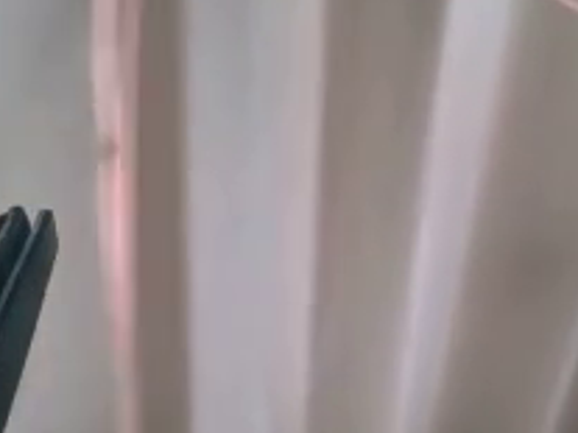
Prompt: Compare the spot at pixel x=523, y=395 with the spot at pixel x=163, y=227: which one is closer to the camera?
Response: spot at pixel x=163, y=227

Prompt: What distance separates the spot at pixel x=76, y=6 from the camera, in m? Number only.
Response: 0.692

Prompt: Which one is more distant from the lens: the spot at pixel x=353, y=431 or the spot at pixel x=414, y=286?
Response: spot at pixel x=353, y=431

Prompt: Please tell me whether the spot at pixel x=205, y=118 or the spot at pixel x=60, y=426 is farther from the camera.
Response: spot at pixel x=60, y=426

